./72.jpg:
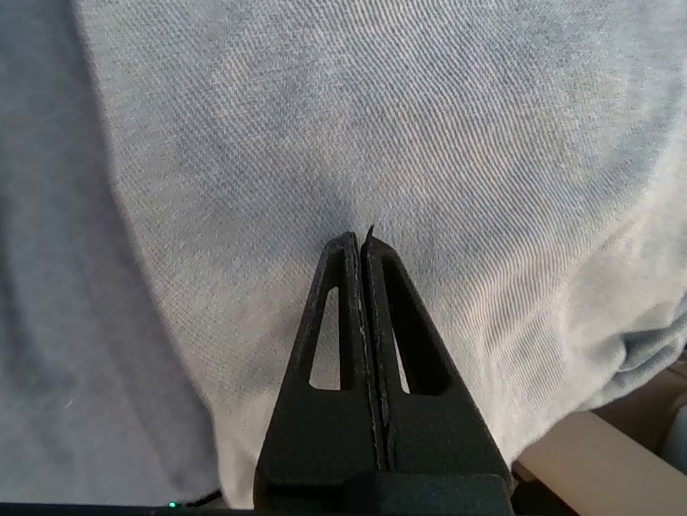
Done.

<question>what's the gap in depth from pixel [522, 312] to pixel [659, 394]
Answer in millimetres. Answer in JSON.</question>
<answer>{"value_mm": 1008}</answer>
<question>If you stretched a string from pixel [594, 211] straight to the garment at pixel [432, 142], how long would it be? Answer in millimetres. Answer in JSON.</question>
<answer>{"value_mm": 61}</answer>
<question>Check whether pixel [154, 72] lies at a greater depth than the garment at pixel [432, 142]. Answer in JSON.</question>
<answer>{"value": false}</answer>
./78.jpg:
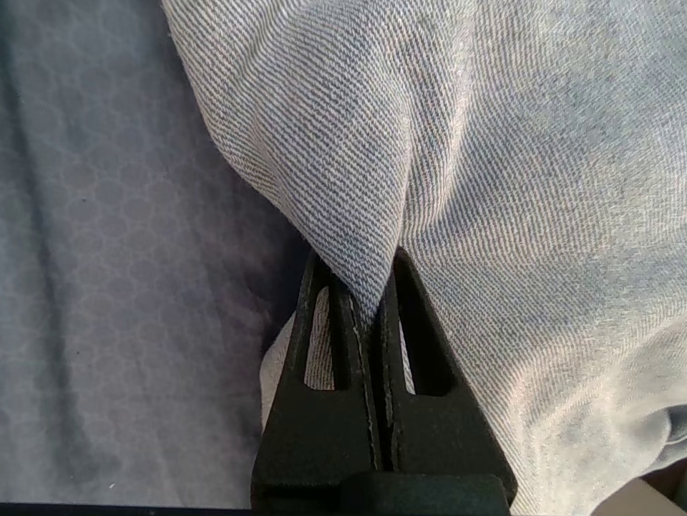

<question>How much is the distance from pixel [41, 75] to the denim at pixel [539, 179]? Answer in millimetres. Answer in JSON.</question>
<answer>{"value_mm": 134}</answer>
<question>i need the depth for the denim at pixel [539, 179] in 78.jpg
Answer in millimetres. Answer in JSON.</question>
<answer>{"value_mm": 144}</answer>
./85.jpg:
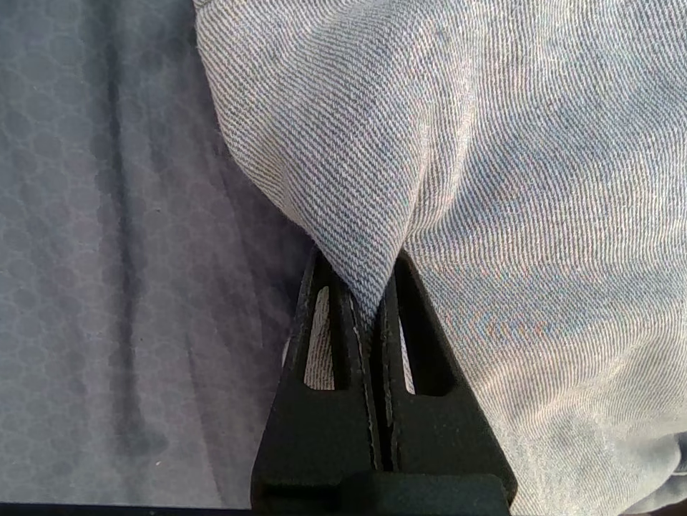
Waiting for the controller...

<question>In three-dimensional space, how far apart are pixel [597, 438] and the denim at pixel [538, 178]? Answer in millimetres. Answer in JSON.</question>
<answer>{"value_mm": 125}</answer>
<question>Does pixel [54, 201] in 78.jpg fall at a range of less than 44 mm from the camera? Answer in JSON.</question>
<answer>{"value": false}</answer>
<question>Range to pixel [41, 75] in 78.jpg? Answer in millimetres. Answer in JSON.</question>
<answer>{"value_mm": 97}</answer>
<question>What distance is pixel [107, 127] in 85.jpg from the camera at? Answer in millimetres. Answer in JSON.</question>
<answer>{"value_mm": 121}</answer>
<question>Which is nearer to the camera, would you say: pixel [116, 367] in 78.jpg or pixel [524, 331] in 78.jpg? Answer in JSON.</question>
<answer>{"value": "pixel [116, 367] in 78.jpg"}</answer>
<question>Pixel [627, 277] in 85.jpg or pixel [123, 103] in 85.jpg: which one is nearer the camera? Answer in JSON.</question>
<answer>{"value": "pixel [123, 103] in 85.jpg"}</answer>
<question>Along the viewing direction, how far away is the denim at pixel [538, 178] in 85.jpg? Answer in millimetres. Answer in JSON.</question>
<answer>{"value_mm": 145}</answer>
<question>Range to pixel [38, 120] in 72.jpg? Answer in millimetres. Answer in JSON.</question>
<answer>{"value_mm": 115}</answer>
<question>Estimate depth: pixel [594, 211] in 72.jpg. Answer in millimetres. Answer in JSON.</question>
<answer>{"value_mm": 154}</answer>
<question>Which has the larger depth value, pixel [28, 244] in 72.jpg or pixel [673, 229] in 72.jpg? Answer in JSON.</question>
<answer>{"value": "pixel [673, 229] in 72.jpg"}</answer>
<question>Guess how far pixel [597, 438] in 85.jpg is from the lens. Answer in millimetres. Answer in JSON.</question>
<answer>{"value_mm": 201}</answer>
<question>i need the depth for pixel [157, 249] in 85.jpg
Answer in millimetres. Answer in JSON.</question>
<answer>{"value_mm": 137}</answer>
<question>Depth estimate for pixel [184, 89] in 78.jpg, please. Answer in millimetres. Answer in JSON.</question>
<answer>{"value_mm": 114}</answer>
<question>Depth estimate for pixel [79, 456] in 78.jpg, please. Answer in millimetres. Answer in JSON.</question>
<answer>{"value_mm": 129}</answer>
